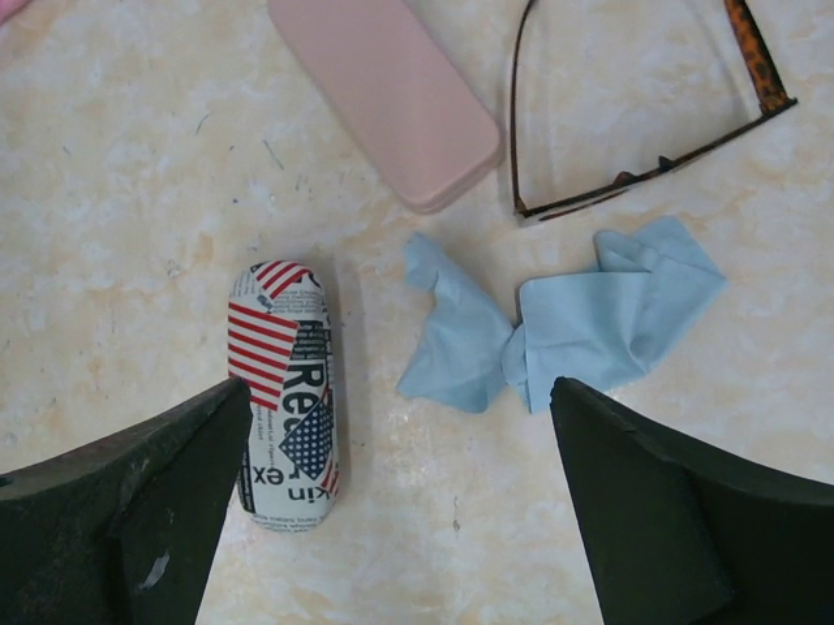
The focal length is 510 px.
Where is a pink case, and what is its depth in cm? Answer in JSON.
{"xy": [398, 94], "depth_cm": 29.4}
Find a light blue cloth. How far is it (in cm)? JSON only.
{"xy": [601, 326], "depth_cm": 29.2}
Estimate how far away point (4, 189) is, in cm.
35.8
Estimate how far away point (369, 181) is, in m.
0.321
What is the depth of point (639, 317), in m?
0.287
